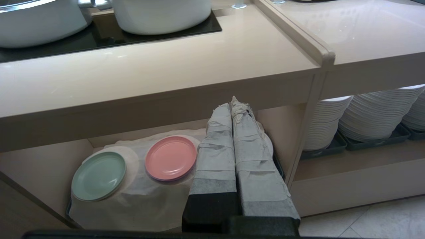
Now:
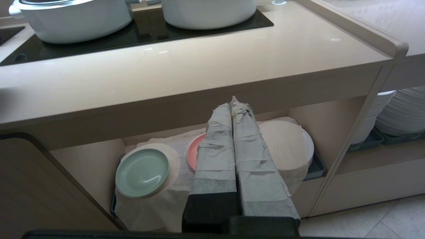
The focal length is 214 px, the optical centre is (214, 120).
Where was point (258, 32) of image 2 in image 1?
[207, 37]
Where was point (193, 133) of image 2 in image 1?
[159, 136]
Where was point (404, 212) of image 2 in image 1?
[374, 218]
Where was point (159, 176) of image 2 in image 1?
[115, 179]
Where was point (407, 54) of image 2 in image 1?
[335, 63]
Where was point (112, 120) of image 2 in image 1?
[38, 126]
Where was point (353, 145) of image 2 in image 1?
[316, 150]
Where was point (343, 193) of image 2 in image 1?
[308, 199]
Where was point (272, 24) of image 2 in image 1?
[220, 29]
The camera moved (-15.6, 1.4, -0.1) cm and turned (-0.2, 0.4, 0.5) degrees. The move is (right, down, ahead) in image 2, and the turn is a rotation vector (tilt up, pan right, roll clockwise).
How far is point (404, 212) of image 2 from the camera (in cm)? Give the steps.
In image 1: (374, 218)
Lens distortion: small
With the camera's turn undone = (374, 218) rotated by (0.2, -0.4, -0.5) degrees = (372, 215)
Parallax in x = 372 - 404 = -32 px
Pixels from centre = 372 - 214 = 158 px
Depth = (focal length · move right - pixels from centre · move ahead) / parallax = (214 · (-15.6) - 158 · (-0.1)) / (-32) = (-3338.4 - (-15.8)) / (-32) = -3322.6 / (-32) = 103.8 cm
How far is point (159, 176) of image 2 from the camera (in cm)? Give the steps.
In image 1: (115, 179)
Lens distortion: small
With the camera's turn undone = (115, 179) rotated by (0.2, -0.4, -0.5) degrees = (114, 179)
Parallax in x = 114 - 159 = -45 px
Pixels from centre = 114 - 214 = -100 px
Depth = (focal length · move right - pixels from centre · move ahead) / parallax = (214 · (-15.6) - (-100) · (-0.1)) / (-45) = (-3338.4 - 10) / (-45) = -3348.4 / (-45) = 74.4 cm
